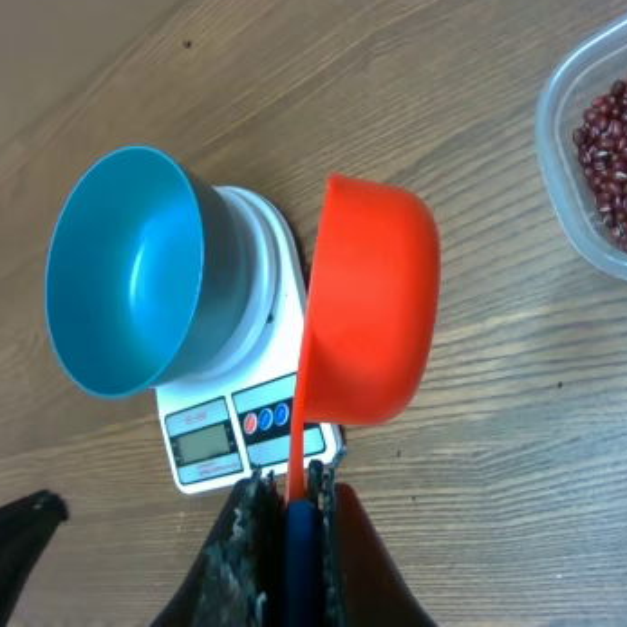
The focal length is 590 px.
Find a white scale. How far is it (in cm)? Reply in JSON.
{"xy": [223, 407], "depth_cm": 42.6}
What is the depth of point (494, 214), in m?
0.349
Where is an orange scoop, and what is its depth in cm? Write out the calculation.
Location: (373, 304)
Endpoints: (304, 335), (426, 352)
Apparent size = sqrt((426 - 304)^2 + (352 - 335)^2) = 123 px
Real size ≈ 2.6 cm
Distance from the camera = focal length * real size / apparent size = 590 * 2.6 / 123 = 12.5 cm
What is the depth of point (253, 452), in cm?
41.1
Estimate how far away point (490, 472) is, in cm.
33.2
